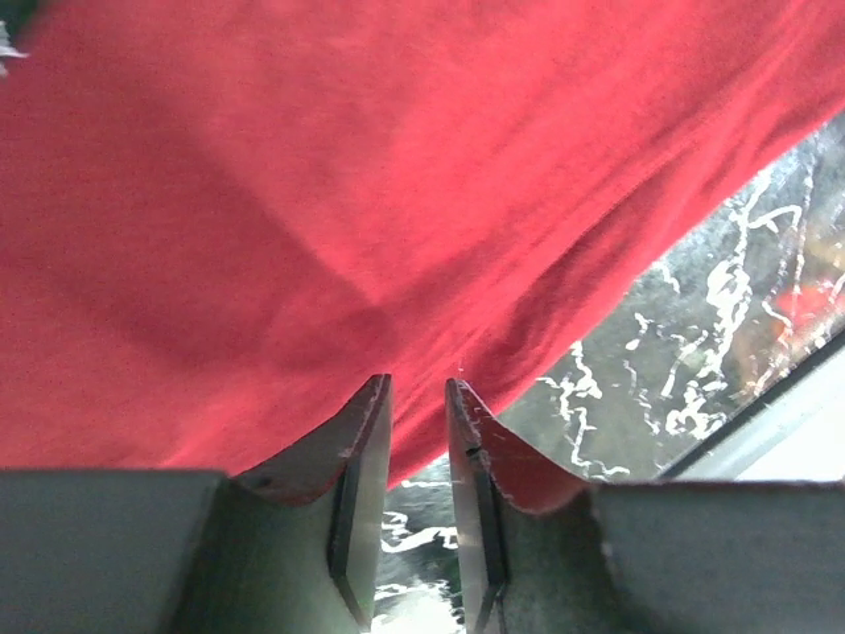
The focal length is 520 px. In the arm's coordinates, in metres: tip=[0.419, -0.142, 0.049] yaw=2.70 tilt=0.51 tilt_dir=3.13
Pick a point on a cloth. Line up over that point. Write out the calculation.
Cloth: at (273, 201)
Spot straight below the gripper: (386, 343)
Gap right in the image ≈ -0.027 m
Gap up in the image ≈ 0.052 m
Image right, in the arm's axes = (cos(yaw), sin(yaw)) = (cos(2.70), sin(2.70)) = (-0.904, 0.427)
Image up, in the arm's axes = (-sin(yaw), cos(yaw)) = (-0.427, -0.904)
Move = gap right * image right + gap up * image up = -0.027 * (-0.904, 0.427) + 0.052 * (-0.427, -0.904) = (0.002, -0.059) m
Goal = tip + move = (0.419, -0.142) + (0.002, -0.059) = (0.421, -0.201) m
Length of the move = sqrt(0.002^2 + (-0.059)^2) = 0.059 m
Already lined up (within 0.02 m)? 0.059 >= 0.02, so no
